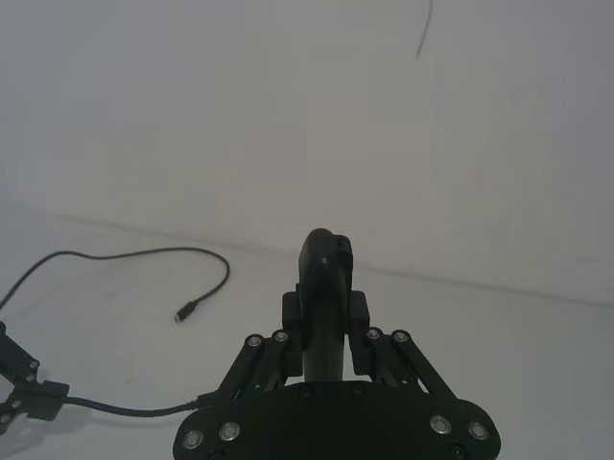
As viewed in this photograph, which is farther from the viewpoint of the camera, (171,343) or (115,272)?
(115,272)

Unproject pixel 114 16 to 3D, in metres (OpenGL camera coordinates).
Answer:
(-0.281, 0.310, -0.541)

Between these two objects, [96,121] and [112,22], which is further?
[96,121]

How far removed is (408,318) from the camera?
496 millimetres

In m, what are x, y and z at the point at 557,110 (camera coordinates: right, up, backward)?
(0.311, 0.149, -0.466)

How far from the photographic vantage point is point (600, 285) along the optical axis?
1.809ft

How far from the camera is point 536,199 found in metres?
0.518

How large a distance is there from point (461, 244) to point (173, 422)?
1.477ft

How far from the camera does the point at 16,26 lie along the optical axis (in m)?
0.585

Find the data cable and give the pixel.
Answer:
(145, 251)

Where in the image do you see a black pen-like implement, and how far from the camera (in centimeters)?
(325, 260), 14.9 centimeters

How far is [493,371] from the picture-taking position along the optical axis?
1.376 feet

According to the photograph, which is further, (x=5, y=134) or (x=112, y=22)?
(x=5, y=134)

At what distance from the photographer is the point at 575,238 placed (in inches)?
20.90

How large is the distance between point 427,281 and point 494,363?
17.0 centimetres

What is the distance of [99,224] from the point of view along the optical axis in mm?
683

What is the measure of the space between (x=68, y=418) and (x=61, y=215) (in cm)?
50.4

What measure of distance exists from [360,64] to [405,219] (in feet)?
0.757

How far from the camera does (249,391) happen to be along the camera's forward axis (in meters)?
0.126
